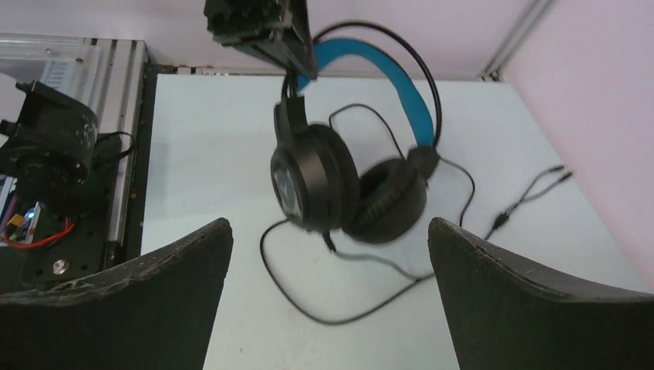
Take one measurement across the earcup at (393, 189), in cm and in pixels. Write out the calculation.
Physical size ≈ 8.9 cm
Edge pixels: (374, 243), (404, 160)
Size in the image = √((404 − 374)² + (243 − 160)²) = 88 px
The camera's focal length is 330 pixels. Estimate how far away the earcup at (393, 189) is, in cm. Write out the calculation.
Depth = focal length × physical size / size in the image = 330 × 8.9 / 88 = 33.4 cm
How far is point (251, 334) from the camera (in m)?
0.361
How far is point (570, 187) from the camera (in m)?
0.582
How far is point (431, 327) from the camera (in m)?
0.403
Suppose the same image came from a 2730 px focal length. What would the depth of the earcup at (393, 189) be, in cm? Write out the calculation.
Depth = focal length × physical size / size in the image = 2730 × 8.9 / 88 = 276.1 cm
